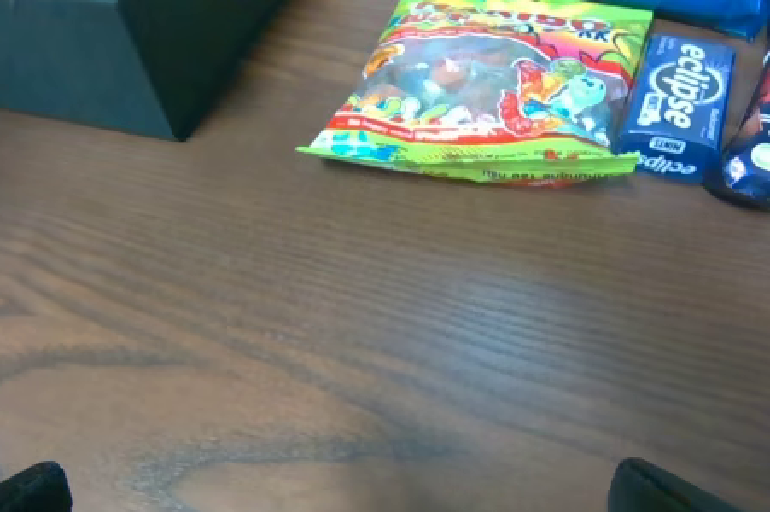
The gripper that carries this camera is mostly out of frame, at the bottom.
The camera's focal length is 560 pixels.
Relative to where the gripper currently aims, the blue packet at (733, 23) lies 208 millimetres to the right and 86 millimetres up.
